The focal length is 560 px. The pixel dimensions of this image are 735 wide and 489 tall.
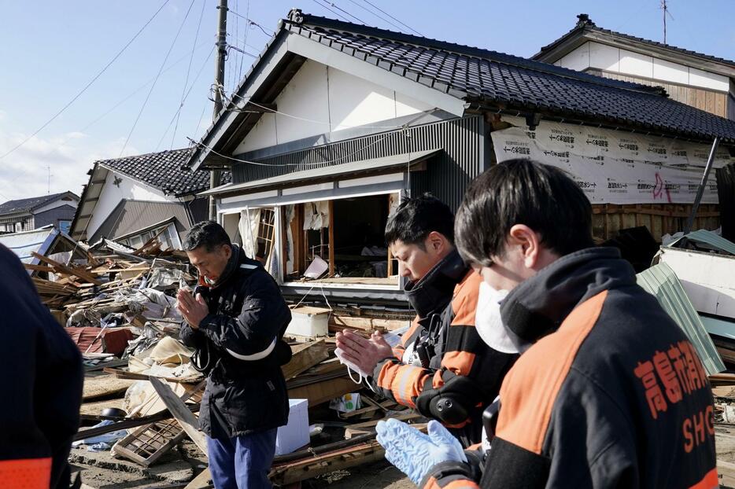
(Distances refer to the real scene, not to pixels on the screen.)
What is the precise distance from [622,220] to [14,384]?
9843 millimetres

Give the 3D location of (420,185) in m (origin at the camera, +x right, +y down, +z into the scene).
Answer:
(0.79, -0.88, 8.36)

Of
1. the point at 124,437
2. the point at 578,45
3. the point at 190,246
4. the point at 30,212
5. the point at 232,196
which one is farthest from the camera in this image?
the point at 30,212

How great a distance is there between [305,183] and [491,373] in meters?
8.25

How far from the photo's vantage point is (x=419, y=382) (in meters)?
2.30

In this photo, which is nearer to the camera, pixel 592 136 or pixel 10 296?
pixel 10 296

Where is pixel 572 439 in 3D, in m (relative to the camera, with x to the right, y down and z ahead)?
(0.37, 0.35, 1.01)

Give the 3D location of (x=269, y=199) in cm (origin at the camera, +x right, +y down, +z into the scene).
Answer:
(-192, -88, 1098)

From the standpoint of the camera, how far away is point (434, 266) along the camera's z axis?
255 cm

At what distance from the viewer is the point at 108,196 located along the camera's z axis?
23328 mm

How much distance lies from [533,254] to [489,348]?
91 centimetres

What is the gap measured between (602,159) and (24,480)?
919 cm

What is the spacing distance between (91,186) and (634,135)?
69.8ft

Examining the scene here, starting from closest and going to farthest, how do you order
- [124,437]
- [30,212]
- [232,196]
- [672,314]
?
[124,437] → [672,314] → [232,196] → [30,212]

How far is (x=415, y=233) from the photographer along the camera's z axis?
8.50 feet

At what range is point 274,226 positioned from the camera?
1097 centimetres

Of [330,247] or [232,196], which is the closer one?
[330,247]

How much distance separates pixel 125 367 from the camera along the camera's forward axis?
9391 mm

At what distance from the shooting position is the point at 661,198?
33.4 feet

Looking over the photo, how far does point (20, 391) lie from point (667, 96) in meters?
18.3

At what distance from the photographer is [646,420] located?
1022 mm

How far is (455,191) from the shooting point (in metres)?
7.98

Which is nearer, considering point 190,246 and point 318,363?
point 190,246
